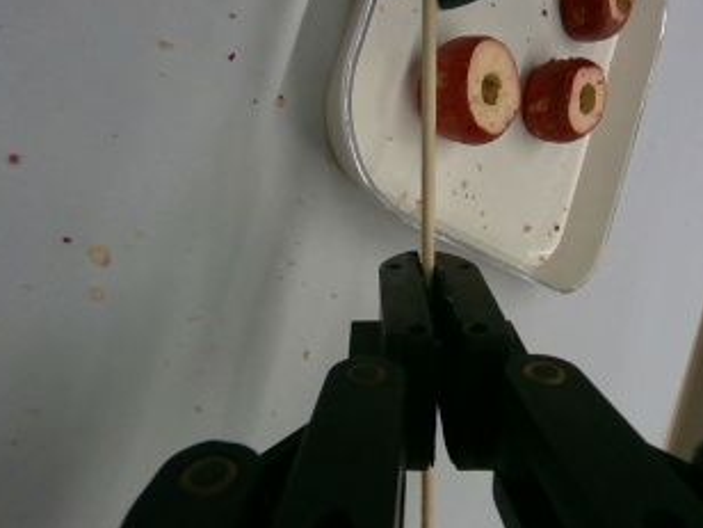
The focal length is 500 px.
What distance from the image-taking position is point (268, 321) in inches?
5.25

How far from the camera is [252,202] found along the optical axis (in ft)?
0.408

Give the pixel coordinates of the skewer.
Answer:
(427, 126)

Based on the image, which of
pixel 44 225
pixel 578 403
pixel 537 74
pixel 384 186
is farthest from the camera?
pixel 537 74

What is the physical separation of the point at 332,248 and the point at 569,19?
0.133 metres

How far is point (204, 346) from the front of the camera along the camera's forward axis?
0.404 ft

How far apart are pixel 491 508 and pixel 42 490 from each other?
0.607 ft

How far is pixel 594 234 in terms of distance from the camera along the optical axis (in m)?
0.208

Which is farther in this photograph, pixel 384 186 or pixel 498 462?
pixel 384 186

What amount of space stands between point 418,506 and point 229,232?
135 mm

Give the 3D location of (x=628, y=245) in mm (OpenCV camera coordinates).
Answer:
(156, -10, 268)

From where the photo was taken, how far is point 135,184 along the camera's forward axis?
107 millimetres

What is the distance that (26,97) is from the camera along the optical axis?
0.093 m

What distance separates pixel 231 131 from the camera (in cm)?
11.8

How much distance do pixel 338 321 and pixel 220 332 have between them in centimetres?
3.7

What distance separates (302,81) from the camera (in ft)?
0.417

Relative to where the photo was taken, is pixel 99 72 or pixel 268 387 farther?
pixel 268 387

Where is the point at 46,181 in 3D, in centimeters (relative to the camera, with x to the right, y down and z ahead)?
(-5.8, -1.6, 9.8)
